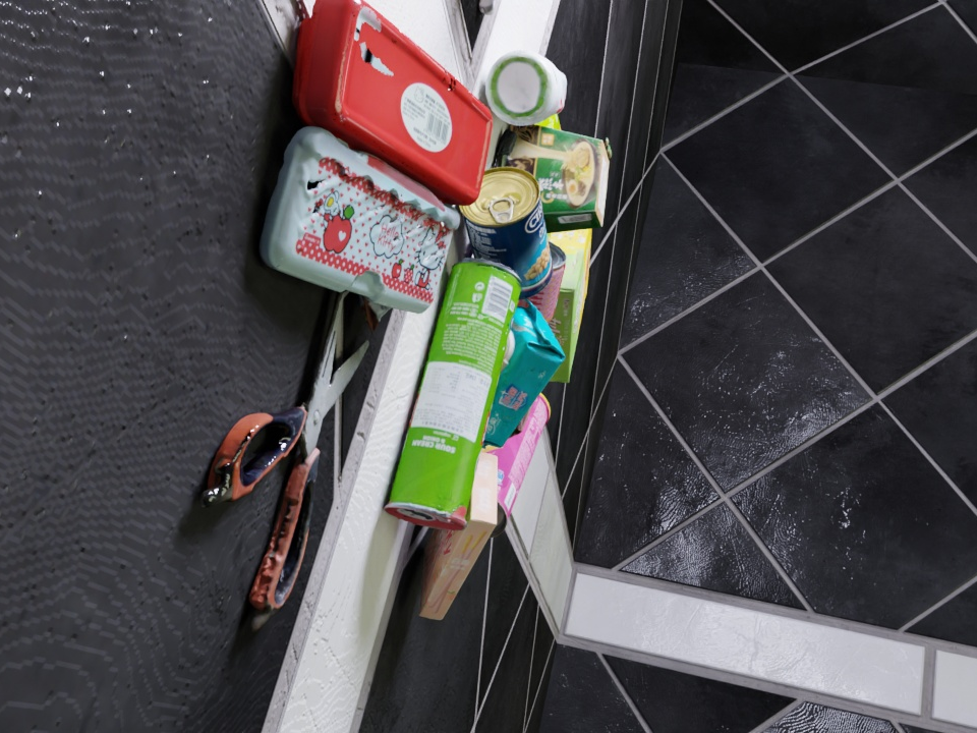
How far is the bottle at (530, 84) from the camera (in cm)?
94.6
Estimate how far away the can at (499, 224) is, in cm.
88.9
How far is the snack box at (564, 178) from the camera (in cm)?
102.2
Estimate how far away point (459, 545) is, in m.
0.87
